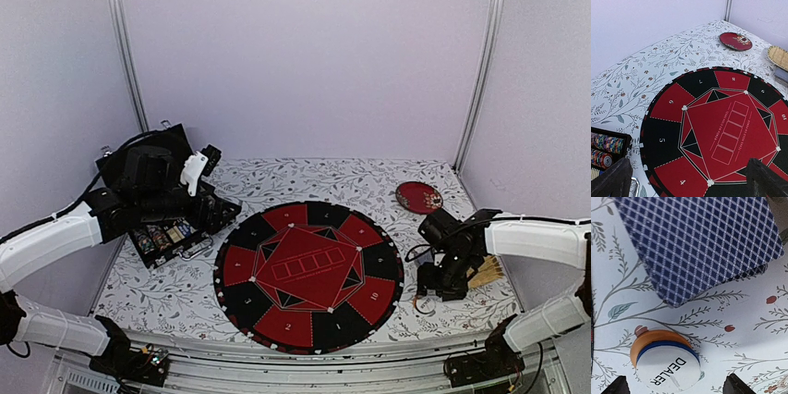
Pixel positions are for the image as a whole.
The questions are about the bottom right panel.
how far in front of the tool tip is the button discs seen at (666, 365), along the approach 0.013m
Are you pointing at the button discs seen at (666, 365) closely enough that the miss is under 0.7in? yes
